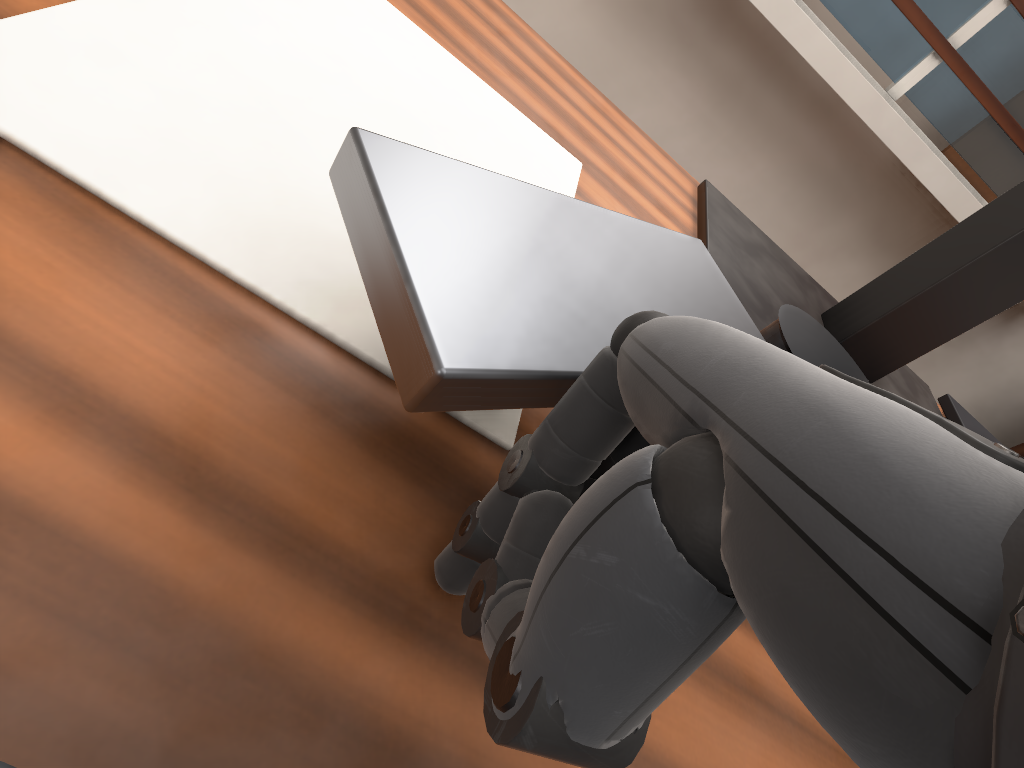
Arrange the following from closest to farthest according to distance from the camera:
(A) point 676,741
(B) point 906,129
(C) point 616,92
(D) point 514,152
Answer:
(A) point 676,741
(D) point 514,152
(B) point 906,129
(C) point 616,92

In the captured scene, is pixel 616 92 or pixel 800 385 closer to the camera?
pixel 800 385

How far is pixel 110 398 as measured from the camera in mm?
148

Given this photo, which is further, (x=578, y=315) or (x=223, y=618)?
(x=578, y=315)

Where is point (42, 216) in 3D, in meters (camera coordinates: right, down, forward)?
(-0.134, -0.048, 0.164)

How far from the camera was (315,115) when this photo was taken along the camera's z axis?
0.260m

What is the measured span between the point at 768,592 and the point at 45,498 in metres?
0.148

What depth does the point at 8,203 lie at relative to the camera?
16.0 centimetres

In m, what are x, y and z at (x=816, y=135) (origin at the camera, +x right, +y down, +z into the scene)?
(0.771, -0.629, 1.457)

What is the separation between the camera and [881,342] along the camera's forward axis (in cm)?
49.1

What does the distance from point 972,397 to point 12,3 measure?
2287 millimetres

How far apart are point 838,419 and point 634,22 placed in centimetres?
161.5

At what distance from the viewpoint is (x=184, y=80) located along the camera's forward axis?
0.222 metres

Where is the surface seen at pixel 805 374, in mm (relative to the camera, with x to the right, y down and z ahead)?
(44, -1, 86)

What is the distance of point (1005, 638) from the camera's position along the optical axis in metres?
0.049

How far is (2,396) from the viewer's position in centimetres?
13.5

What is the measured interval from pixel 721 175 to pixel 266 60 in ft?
5.045

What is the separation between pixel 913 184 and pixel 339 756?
1.814m

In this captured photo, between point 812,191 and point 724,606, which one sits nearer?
point 724,606

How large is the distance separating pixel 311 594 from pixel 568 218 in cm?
14.3

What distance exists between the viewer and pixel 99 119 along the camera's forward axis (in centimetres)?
18.9

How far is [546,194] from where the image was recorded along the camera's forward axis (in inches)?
7.89

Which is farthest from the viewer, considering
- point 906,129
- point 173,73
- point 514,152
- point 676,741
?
point 906,129
